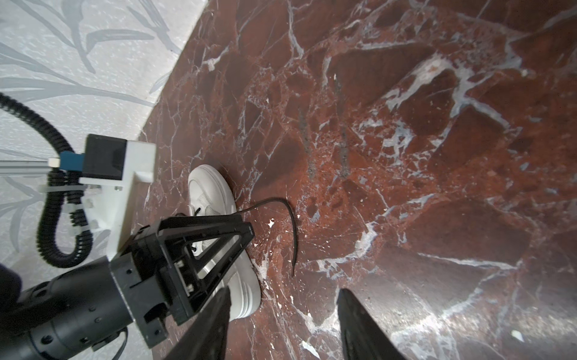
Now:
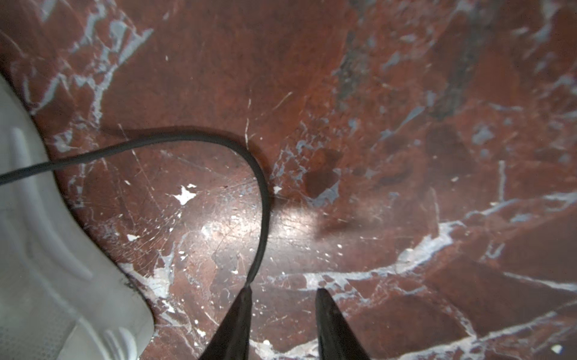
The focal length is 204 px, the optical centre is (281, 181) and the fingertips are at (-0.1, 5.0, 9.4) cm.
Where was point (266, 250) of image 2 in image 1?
[299, 247]
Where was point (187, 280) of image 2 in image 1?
[272, 267]
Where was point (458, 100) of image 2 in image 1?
[347, 170]
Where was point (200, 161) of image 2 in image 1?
[274, 208]
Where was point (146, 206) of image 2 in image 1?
[260, 229]
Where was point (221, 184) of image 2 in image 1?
[281, 217]
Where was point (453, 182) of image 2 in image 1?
[361, 202]
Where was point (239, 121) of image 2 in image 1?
[284, 192]
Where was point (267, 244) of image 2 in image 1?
[298, 243]
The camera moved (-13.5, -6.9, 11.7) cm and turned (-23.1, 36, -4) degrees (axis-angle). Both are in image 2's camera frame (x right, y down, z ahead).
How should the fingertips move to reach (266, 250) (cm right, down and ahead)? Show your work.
In image 1: (299, 247)
Lens distortion: small
With the camera's turn undone = (299, 247) rotated by (23.1, -36, 4) degrees = (157, 159)
Parallax in x = 157 - 266 = -109 px
Pixels from centre = 157 - 281 = -124 px
Depth = (focal length * move right - pixels from centre * move ahead) / parallax = (204 * (-13.5) - (-124) * 11.7) / (-109) = (-2754 - (-1450.8)) / (-109) = -1303.2 / (-109) = 12.0 cm
Right of the camera ≈ -0.9 cm
Down from the camera ≈ 3.8 cm
From the fingertips = (right, down, depth) - fingertips = (-0.9, 3.8, 12.0) - (-0.1, 5.0, 9.4) = (-0.8, -1.2, 2.6) cm
Between the fingers? no
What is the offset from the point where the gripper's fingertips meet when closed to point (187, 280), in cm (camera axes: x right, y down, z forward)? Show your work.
In image 1: (272, 267)
Lens distortion: small
With the camera's turn undone = (272, 267) rotated by (23.1, -36, 4) degrees = (121, 182)
Parallax in y = 182 - 280 = -98 px
Pixels from centre = 182 - 181 = 1 px
Depth = (focal length * move down - pixels from centre * move ahead) / parallax = (204 * (-6.9) - 1 * 11.7) / (-98) = (-1407.6 - 11.7) / (-98) = -1419.3 / (-98) = 14.5 cm
Right of the camera ≈ -6.7 cm
Down from the camera ≈ 6.6 cm
From the fingertips = (right, down, depth) - fingertips = (-6.7, 6.6, 14.5) - (-0.1, 5.0, 9.4) = (-6.6, 1.6, 5.1) cm
Between the fingers? no
